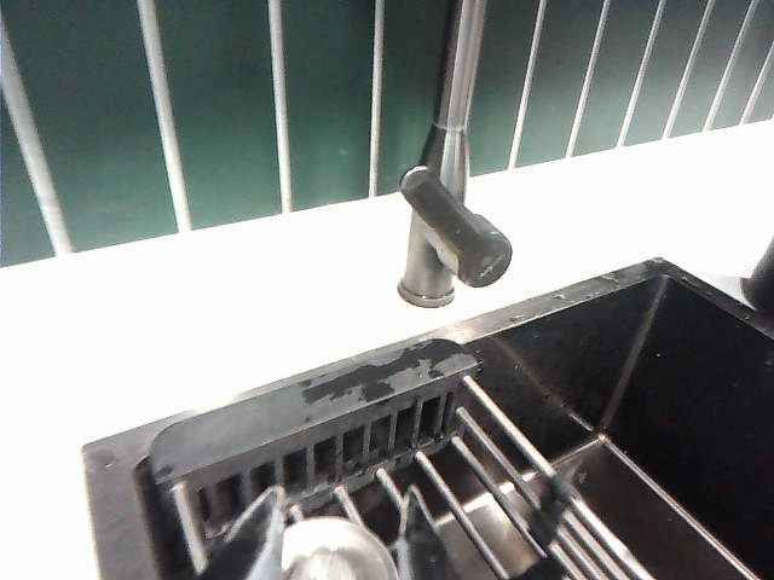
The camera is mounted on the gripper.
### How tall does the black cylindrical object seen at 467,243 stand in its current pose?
about 13.9 cm

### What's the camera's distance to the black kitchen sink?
about 54.2 cm

